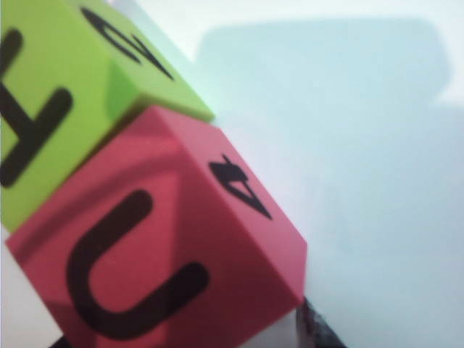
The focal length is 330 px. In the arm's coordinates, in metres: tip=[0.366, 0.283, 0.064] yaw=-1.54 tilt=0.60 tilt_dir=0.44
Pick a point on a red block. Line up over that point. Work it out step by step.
Red block: at (163, 246)
Going straight down, the gripper lands at: (205, 301)
Offset right in the picture ≈ 0.001 m
Offset up in the picture ≈ 0.022 m
Picture right, in the arm's axes = (cos(yaw), sin(yaw)) = (cos(-1.54), sin(-1.54)) = (0.031, -1.000)
Picture up, in the arm's axes = (-sin(yaw), cos(yaw)) = (1.000, 0.031)
Move = offset right × picture right + offset up × picture up = 0.001 × (0.031, -1.000) + 0.022 × (1.000, 0.031) = (0.022, 0.000) m
New position = tip + move = (0.366, 0.283) + (0.022, 0.000) = (0.388, 0.283) m
Distance to move = √(0.022² + 0.000²) = 0.022 m
Lined up to begin with (within 0.02 m)? 0.022 ≥ 0.02, so no
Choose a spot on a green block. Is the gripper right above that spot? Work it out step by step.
Green block: at (81, 72)
Going straight down, the gripper lands at: (205, 301)
Offset right in the picture ≈ -0.019 m
Offset up in the picture ≈ 0.060 m
Picture right, in the arm's axes = (cos(yaw), sin(yaw)) = (cos(-1.54), sin(-1.54)) = (0.031, -1.000)
Picture up, in the arm's axes = (-sin(yaw), cos(yaw)) = (1.000, 0.031)
Move = offset right × picture right + offset up × picture up = -0.019 × (0.031, -1.000) + 0.060 × (1.000, 0.031) = (0.059, 0.021) m
New position = tip + move = (0.366, 0.283) + (0.059, 0.021) = (0.425, 0.304) m
Distance to move = √(0.059² + 0.021²) = 0.063 m
Lined up (within 0.02 m)? 0.063 ≥ 0.02, so no
